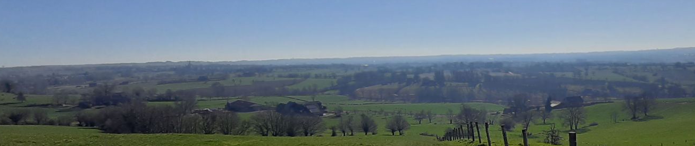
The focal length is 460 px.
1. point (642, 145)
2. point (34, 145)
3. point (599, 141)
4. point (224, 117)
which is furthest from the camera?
point (224, 117)

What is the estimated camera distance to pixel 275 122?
71.9 meters

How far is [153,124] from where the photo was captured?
6307cm

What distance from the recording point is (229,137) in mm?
35693

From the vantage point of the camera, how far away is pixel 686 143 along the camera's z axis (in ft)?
154

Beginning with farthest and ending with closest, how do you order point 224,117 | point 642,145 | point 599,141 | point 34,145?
point 224,117, point 599,141, point 642,145, point 34,145

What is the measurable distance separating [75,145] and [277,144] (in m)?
11.0

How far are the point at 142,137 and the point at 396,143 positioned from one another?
57.0ft

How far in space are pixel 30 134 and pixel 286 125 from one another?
130ft

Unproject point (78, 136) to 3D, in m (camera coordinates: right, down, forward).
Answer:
(-17.01, 4.09, 32.13)

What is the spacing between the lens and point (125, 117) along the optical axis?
61.6m

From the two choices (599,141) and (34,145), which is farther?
(599,141)

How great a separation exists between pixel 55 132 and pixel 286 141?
26.3 m

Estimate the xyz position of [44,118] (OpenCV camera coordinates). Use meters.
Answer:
(-45.12, 6.91, 76.31)

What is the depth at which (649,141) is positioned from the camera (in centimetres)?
5303

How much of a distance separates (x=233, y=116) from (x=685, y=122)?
240 feet

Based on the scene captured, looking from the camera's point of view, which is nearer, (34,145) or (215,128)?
(34,145)

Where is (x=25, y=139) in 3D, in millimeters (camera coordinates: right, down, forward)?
(-18406, 3911, 29385)

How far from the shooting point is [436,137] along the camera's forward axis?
61069 mm

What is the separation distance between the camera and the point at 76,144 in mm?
28544

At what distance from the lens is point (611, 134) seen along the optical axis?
227 feet

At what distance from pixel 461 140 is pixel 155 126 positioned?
4324 cm
